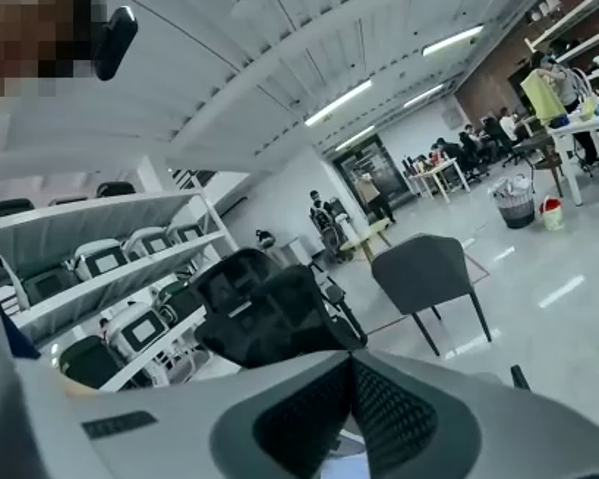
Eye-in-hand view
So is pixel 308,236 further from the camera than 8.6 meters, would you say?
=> nope
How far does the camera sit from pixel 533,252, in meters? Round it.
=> 1.1
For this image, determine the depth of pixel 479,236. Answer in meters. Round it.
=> 2.0
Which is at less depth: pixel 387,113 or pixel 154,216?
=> pixel 154,216
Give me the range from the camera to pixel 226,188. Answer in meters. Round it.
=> 4.7
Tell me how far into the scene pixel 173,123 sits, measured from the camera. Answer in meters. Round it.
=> 2.4
